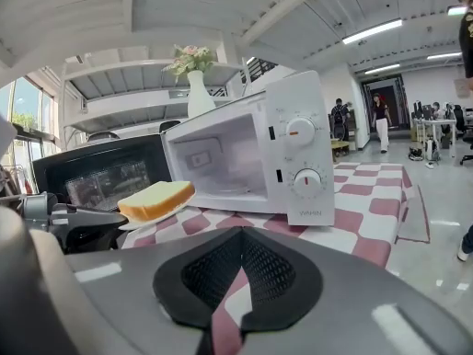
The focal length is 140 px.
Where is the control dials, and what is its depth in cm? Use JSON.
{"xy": [301, 131], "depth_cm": 17.2}
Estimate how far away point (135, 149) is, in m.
0.32
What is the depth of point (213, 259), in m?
0.07
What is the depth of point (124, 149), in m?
0.29
